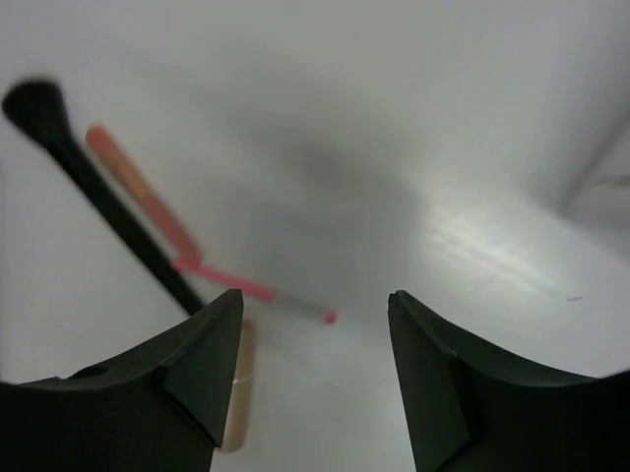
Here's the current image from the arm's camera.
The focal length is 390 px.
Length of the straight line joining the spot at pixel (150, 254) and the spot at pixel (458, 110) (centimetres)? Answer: A straight line from the spot at pixel (150, 254) to the spot at pixel (458, 110) would be 19.3 centimeters long.
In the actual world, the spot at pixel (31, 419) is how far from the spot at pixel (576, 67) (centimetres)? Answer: The Euclidean distance from the spot at pixel (31, 419) to the spot at pixel (576, 67) measures 24.4 centimeters.
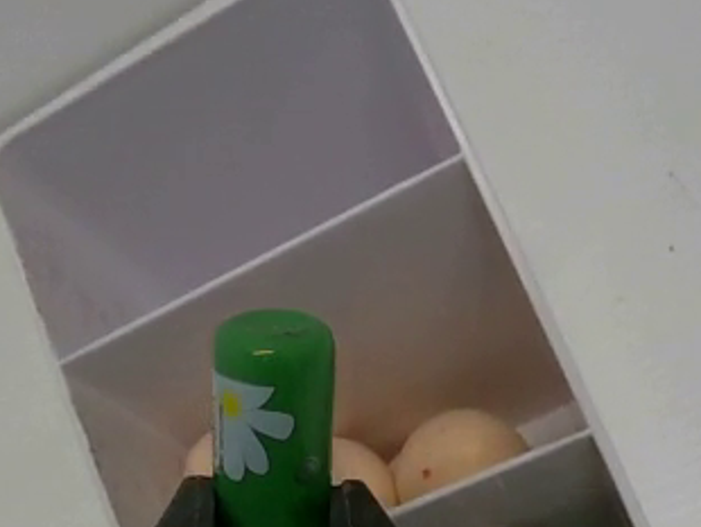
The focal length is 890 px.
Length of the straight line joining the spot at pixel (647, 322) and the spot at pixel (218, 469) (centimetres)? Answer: A straight line from the spot at pixel (647, 322) to the spot at pixel (218, 469) would be 17.0 centimeters long.
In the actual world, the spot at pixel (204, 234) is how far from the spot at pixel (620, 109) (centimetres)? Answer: The Euclidean distance from the spot at pixel (204, 234) to the spot at pixel (620, 109) measures 15.6 centimeters.
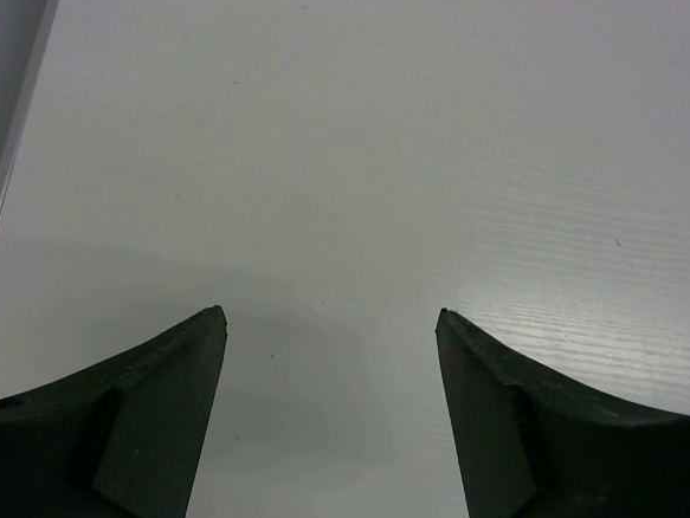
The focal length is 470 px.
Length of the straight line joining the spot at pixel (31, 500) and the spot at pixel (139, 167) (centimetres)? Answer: A straight line from the spot at pixel (31, 500) to the spot at pixel (139, 167) would be 24.8 centimeters long.
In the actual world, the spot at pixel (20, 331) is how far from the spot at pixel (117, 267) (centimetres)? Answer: The Euclidean distance from the spot at pixel (20, 331) to the spot at pixel (117, 267) measures 6.8 centimeters.
